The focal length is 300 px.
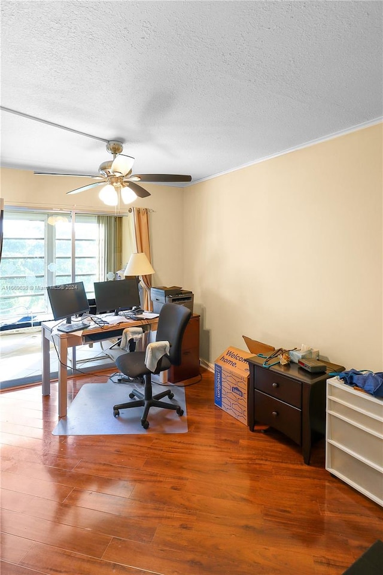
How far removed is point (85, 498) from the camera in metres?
1.97

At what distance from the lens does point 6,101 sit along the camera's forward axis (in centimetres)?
202

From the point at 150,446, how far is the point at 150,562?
0.98 m

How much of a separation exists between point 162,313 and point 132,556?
2053mm

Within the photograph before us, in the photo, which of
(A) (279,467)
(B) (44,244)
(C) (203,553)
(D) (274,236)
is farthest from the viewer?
(B) (44,244)

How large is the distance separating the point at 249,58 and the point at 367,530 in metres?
2.68

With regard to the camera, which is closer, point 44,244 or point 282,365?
point 282,365

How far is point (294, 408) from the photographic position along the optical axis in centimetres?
237

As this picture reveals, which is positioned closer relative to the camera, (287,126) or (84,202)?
(287,126)

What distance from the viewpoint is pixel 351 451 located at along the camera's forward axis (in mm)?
2037

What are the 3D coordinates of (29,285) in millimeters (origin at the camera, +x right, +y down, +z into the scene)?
(-1963, -25, 3697)

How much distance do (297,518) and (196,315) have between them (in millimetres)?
2444

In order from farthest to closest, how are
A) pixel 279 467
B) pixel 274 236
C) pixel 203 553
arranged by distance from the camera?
pixel 274 236 > pixel 279 467 > pixel 203 553

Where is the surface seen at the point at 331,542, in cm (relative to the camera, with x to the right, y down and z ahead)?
(77, 140, 167)

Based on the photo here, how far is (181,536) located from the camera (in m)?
1.71

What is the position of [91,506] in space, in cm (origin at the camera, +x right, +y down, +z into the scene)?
(-63, 137, 191)

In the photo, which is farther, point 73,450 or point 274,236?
point 274,236

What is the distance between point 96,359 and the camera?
4203mm

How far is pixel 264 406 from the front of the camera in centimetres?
263

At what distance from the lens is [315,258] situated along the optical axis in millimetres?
2764

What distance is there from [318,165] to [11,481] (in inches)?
135

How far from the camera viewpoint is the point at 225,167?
3.60 meters

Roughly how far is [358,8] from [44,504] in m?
3.07
